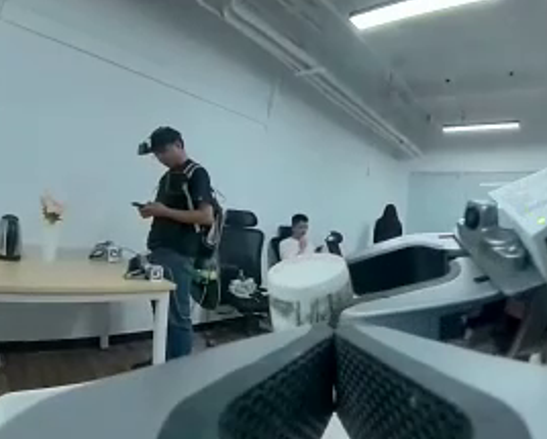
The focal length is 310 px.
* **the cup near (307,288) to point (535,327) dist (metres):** 0.15
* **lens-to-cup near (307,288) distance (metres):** 0.19
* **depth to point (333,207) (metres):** 4.45
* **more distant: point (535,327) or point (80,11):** point (80,11)
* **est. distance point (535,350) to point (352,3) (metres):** 3.96
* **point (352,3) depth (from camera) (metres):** 3.02
